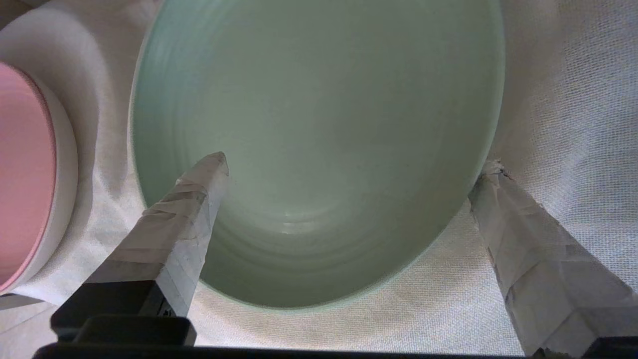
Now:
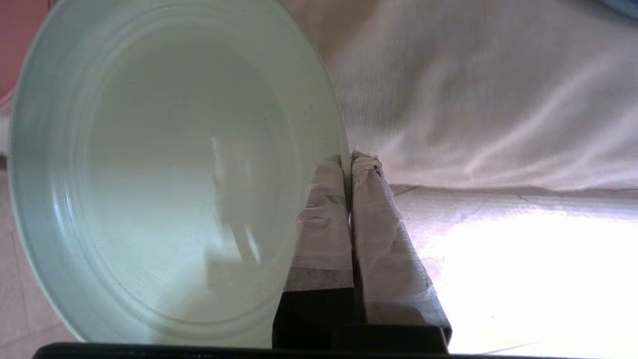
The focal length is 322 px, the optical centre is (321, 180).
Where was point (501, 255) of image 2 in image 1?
out of view
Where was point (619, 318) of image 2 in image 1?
out of view
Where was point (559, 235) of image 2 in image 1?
out of view
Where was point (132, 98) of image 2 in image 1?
out of view
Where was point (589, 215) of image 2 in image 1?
out of view
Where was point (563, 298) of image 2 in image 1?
out of view
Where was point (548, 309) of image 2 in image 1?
out of view
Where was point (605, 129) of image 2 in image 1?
out of view
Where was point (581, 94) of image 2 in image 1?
out of view
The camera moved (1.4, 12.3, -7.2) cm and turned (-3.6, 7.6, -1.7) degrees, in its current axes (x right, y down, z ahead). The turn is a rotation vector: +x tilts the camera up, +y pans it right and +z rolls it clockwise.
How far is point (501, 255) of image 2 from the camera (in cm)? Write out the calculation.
Match in image 1: out of view, so can't triangulate
Depth ≈ 58.0 cm
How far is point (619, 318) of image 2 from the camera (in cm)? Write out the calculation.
Match in image 1: out of view, so can't triangulate
Depth ≈ 51.5 cm
